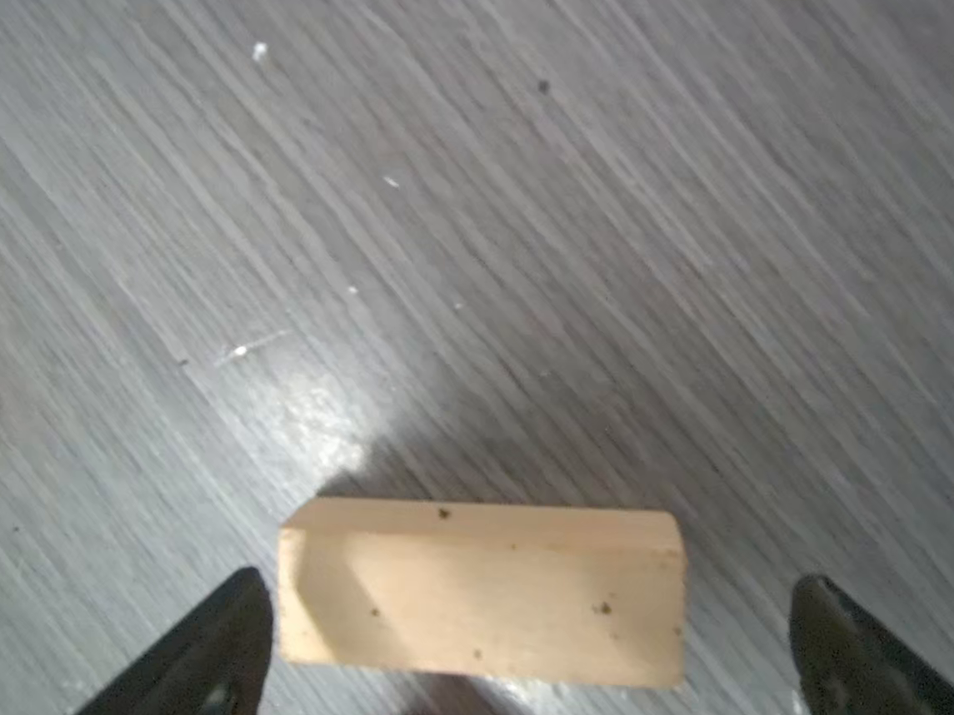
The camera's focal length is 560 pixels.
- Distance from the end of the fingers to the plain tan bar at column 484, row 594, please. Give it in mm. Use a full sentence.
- The straight-line distance between the gripper tips and the plain tan bar at column 484, row 594 is 11 mm.
